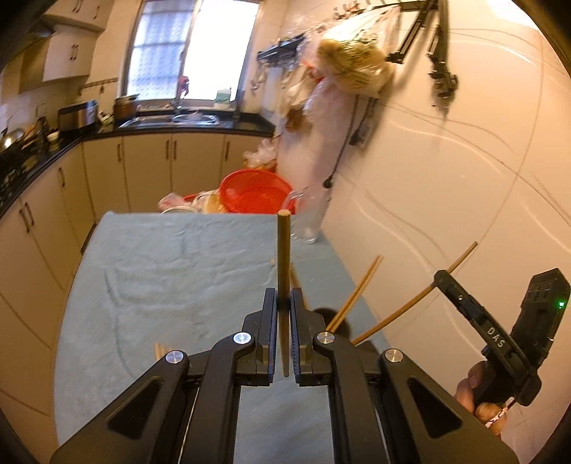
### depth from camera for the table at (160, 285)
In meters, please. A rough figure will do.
About 0.41 m.

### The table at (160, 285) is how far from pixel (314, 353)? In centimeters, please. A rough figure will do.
Somewhere around 44 cm.

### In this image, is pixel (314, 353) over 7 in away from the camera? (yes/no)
no

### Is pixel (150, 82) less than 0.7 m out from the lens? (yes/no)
no

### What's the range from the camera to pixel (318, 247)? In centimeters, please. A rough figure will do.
65 cm.

